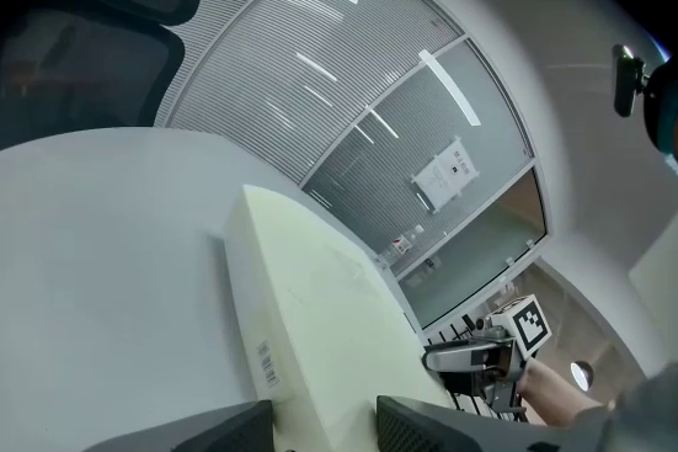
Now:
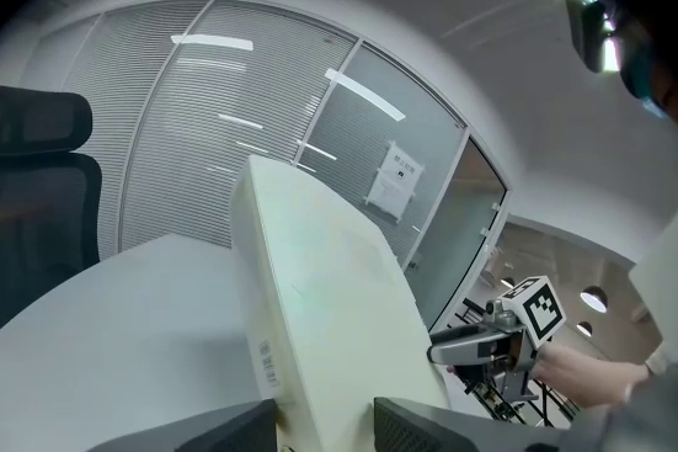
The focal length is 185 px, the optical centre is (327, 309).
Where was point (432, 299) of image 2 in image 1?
[438, 302]
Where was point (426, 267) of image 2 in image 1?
[440, 272]
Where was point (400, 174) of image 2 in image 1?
[454, 169]
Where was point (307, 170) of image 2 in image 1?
[366, 132]
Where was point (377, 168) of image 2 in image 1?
[434, 154]
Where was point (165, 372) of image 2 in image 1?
[196, 203]
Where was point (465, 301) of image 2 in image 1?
[464, 316]
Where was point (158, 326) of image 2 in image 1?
[200, 180]
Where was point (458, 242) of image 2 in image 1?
[480, 260]
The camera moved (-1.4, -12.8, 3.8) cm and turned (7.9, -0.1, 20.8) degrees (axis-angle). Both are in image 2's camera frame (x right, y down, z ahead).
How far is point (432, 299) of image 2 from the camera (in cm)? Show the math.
Match in image 1: (438, 302)
Lens distortion: too large to triangulate
Depth ≈ 205.0 cm
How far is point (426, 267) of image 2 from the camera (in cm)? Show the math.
Match in image 1: (440, 272)
Lens distortion: too large to triangulate
Depth ≈ 211.8 cm
